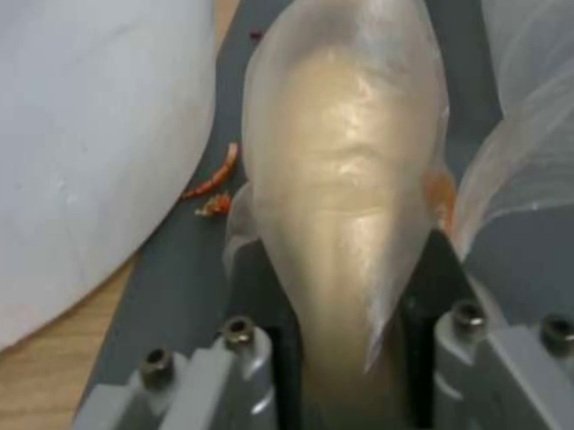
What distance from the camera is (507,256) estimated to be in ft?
0.457

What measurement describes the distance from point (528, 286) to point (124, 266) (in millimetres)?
139

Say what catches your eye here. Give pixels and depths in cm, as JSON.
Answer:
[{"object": "bowl", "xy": [26, 101], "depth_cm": 9.8}]

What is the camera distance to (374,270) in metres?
0.092

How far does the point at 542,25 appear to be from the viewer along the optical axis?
0.507ft

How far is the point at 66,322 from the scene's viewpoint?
0.485 ft

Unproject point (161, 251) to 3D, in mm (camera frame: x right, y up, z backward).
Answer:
(-46, -10, -160)

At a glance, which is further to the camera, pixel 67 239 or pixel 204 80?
pixel 204 80

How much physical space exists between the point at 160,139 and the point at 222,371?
8.5 cm

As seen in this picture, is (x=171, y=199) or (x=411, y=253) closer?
(x=411, y=253)

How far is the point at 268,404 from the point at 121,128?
7.7 centimetres

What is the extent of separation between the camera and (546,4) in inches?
6.07

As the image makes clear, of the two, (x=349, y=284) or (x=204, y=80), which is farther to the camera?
(x=204, y=80)

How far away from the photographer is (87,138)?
117mm

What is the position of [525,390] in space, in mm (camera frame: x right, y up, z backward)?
(36, -20, -64)

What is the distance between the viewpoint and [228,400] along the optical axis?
75 millimetres

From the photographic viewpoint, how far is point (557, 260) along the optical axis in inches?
5.46

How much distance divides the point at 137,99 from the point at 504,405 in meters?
0.109
